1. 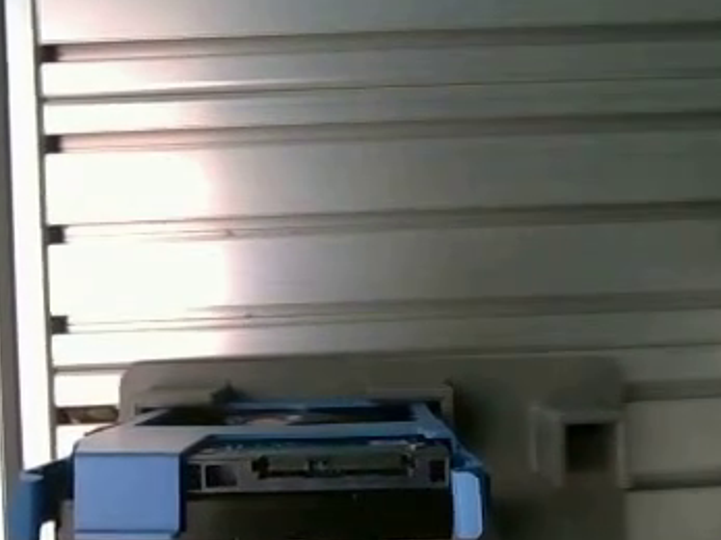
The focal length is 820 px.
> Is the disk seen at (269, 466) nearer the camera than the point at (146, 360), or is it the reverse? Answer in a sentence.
Weighing the disk seen at (269, 466) against the point at (146, 360) for camera distance, the nearer is the disk seen at (269, 466).
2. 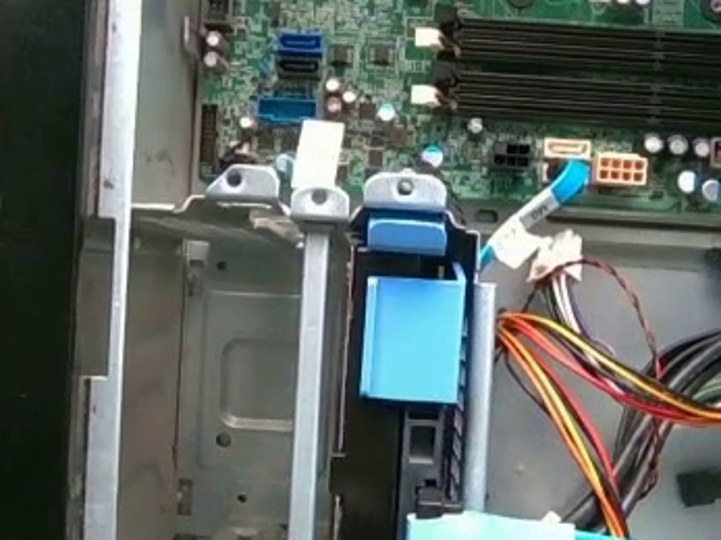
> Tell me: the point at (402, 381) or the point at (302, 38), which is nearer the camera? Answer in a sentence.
Comparing how far the point at (402, 381) and the point at (302, 38) are from the camera, the nearer is the point at (402, 381).
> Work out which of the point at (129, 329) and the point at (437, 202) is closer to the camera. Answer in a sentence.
Measured from the camera, the closer of the point at (129, 329) and the point at (437, 202) is the point at (437, 202).
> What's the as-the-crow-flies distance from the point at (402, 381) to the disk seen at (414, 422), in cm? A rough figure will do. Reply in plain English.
Straight-line distance, the point at (402, 381) to the disk seen at (414, 422): 1 cm.
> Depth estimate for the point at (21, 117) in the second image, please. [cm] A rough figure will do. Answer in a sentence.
Looking through the camera, the point at (21, 117) in the second image is about 16 cm away.
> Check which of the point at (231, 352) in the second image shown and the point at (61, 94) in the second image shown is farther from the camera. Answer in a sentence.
When the point at (231, 352) in the second image shown and the point at (61, 94) in the second image shown are compared by camera distance, the farther is the point at (231, 352) in the second image shown.
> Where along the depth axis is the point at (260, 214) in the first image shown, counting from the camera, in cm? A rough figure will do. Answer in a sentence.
The camera depth at the point at (260, 214) in the first image shown is 36 cm.
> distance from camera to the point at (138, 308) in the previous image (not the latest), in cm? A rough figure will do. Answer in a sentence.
The point at (138, 308) in the previous image (not the latest) has a depth from the camera of 36 cm.
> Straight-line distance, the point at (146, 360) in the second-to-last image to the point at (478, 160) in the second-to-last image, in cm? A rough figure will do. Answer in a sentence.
The point at (478, 160) in the second-to-last image lies at a distance from the point at (146, 360) in the second-to-last image of about 17 cm.
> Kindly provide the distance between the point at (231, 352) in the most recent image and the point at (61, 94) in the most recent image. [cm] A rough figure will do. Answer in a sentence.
In the real scene, the point at (231, 352) in the most recent image and the point at (61, 94) in the most recent image are separated by 18 cm, point to point.
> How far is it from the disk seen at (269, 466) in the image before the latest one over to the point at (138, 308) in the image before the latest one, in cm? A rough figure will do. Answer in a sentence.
From the disk seen at (269, 466) in the image before the latest one to the point at (138, 308) in the image before the latest one it is 18 cm.
